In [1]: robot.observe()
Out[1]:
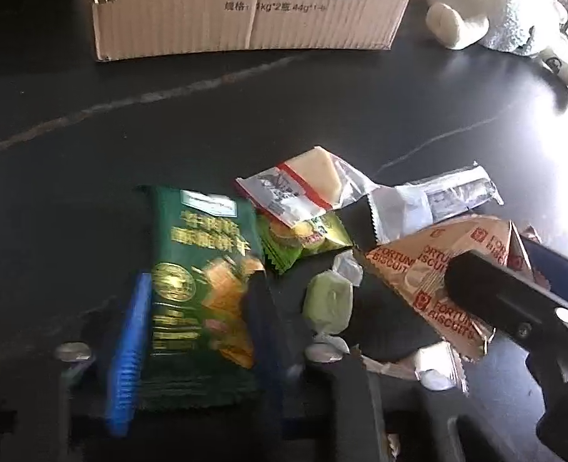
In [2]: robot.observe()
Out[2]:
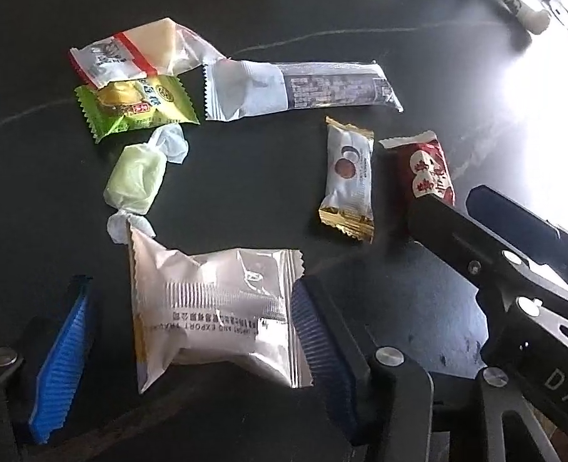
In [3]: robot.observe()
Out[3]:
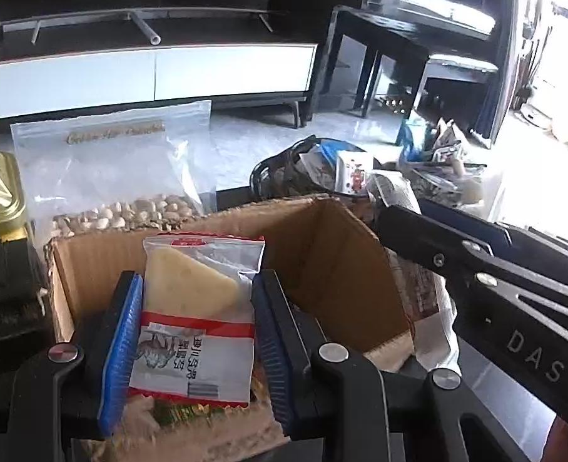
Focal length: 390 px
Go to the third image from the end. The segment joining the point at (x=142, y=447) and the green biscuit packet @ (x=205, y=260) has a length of 7.4 cm.
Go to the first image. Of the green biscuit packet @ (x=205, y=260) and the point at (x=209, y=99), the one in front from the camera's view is the green biscuit packet @ (x=205, y=260).
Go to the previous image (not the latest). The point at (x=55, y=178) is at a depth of 12.2 cm.
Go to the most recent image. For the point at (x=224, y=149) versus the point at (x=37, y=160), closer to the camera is the point at (x=37, y=160).
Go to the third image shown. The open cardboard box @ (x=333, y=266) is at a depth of 34.9 cm.
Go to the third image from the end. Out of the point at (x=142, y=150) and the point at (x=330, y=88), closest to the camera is the point at (x=142, y=150).
